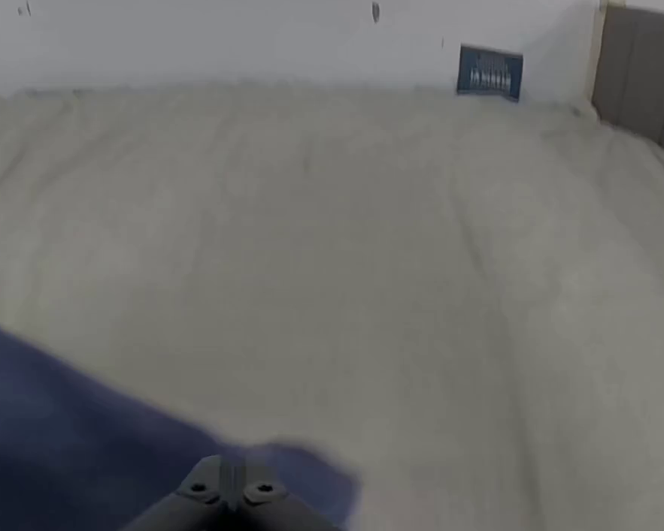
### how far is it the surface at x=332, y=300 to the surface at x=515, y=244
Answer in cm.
18.6

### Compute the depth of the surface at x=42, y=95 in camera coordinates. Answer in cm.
85.2

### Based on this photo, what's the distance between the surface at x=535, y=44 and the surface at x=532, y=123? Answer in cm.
41.8

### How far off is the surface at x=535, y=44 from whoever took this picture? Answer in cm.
97.2

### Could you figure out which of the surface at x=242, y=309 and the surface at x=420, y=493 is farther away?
surface at x=242, y=309

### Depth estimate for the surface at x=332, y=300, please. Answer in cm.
28.9

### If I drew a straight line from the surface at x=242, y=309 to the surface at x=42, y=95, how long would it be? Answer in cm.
99.4

